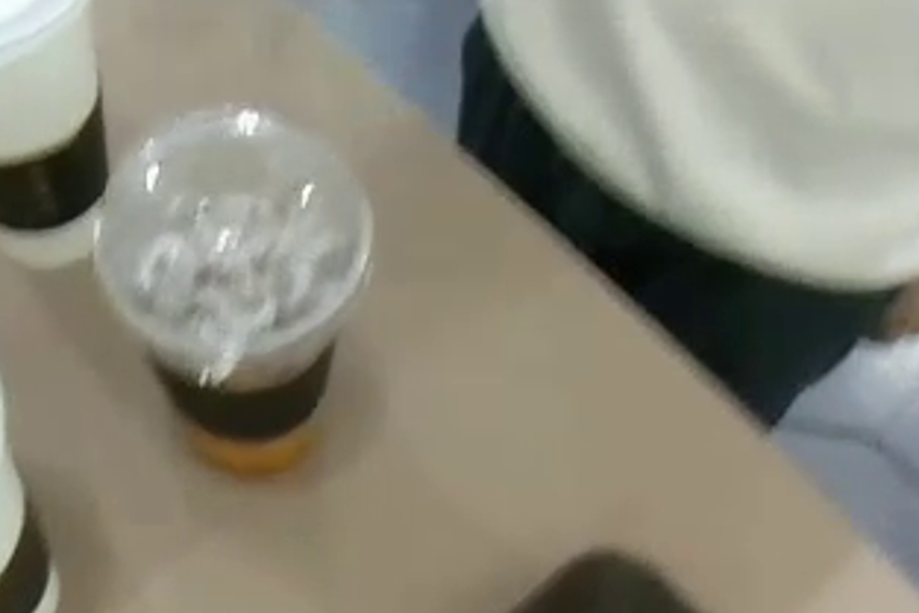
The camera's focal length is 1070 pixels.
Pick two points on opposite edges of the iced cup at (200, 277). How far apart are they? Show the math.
True size ≈ 8.3 cm
Edges: (99, 245), (343, 322)
Size in the image = √((343 − 99)² + (322 − 245)²) = 256 px
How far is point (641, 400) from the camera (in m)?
0.486
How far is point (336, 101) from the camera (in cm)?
56.7
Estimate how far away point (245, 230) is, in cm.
31.4
